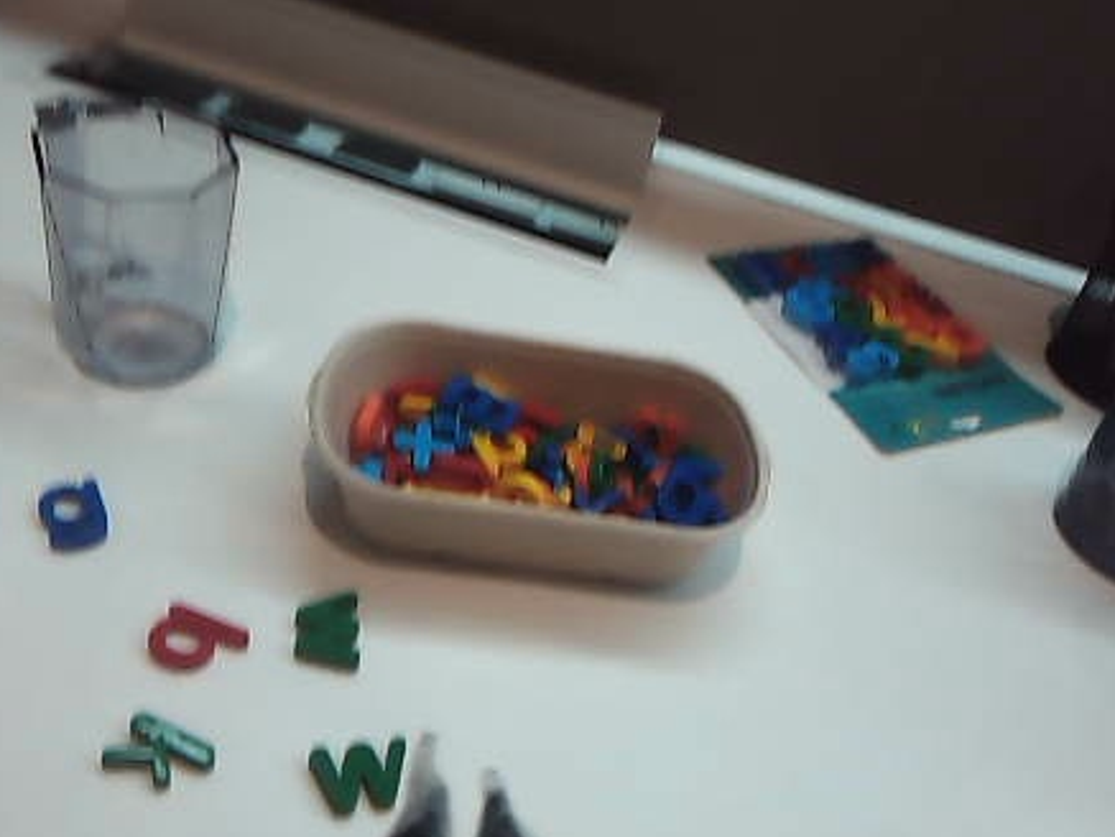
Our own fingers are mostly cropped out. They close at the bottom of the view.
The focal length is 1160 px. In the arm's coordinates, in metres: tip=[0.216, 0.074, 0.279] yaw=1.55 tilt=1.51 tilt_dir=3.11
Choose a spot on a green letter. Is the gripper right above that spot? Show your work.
Green letter: pixel (353, 774)
Where the gripper would land: below the image
Gap right in the image ≈ -0.019 m
Gap up in the image ≈ 0.180 m
Image right, in the arm's axes = (cos(yaw), sin(yaw)) = (cos(1.55), sin(1.55)) = (0.021, 1.000)
Image up, in the arm's axes = (-sin(yaw), cos(yaw)) = (-1.000, 0.021)
Move = gap right × image right + gap up × image up = -0.019 × (0.021, 1.000) + 0.180 × (-1.000, 0.021) = (-0.180, -0.015) m
Goal = tip + move = (0.216, 0.074) + (-0.180, -0.015) = (0.036, 0.059) m
Length of the move = √((-0.180)² + (-0.015)²) = 0.181 m
Lined up (within 0.02 m)? 0.181 ≥ 0.02, so no
